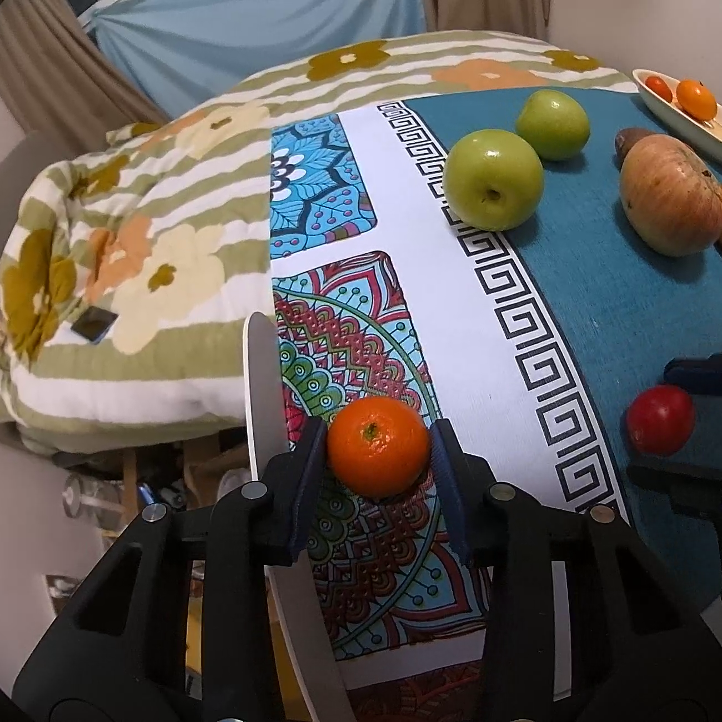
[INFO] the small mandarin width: 36 mm
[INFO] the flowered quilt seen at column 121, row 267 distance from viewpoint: 549 mm
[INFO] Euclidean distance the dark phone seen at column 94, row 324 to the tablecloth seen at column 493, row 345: 671 mm
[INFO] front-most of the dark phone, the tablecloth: the tablecloth
